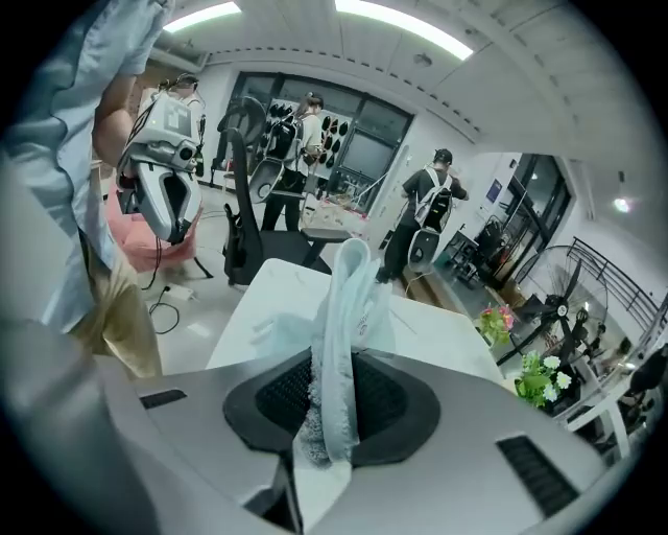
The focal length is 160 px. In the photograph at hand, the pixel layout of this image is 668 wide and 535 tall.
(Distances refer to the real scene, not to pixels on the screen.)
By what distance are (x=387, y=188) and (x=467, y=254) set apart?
2279mm

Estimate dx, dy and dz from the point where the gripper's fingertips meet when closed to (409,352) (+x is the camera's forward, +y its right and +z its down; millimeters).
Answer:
(161, 150, 104)

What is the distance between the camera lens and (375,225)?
8.185ft

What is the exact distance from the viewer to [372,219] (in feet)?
8.184

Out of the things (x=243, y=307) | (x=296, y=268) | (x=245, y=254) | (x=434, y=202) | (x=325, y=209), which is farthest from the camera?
(x=325, y=209)

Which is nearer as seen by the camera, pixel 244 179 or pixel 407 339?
pixel 407 339

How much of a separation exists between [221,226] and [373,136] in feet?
9.393

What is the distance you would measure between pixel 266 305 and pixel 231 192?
3.441 m

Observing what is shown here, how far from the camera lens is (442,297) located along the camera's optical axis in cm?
186.3

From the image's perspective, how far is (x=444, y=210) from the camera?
1.273 m

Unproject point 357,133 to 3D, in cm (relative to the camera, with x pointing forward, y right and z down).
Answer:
(229.3, 40.1, -246.0)

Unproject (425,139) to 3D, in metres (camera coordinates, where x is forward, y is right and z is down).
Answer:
(2.008, 1.532, -2.227)

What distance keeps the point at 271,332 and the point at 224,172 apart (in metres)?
3.662

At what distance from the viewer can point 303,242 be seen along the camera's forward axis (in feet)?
3.563

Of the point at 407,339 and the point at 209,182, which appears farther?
the point at 209,182

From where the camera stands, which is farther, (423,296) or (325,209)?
(325,209)

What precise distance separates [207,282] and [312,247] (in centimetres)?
97.4

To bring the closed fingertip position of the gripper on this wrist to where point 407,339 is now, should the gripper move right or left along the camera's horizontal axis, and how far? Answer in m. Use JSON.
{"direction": "right", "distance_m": 0.157}

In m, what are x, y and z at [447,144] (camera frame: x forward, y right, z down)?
(1.963, 1.949, -2.188)

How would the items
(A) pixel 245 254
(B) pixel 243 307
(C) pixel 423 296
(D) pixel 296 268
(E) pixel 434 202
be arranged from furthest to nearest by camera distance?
(C) pixel 423 296 > (E) pixel 434 202 > (A) pixel 245 254 > (D) pixel 296 268 > (B) pixel 243 307

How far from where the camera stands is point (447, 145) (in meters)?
1.972

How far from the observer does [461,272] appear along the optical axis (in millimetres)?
3058

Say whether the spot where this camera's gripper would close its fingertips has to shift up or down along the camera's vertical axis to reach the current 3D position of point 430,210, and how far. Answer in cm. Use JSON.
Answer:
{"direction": "up", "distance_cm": 61.2}

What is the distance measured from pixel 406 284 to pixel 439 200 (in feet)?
3.856

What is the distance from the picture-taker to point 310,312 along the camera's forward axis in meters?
0.264

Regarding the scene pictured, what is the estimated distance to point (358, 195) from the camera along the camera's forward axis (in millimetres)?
2863

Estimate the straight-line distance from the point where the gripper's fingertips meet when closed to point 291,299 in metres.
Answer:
0.179
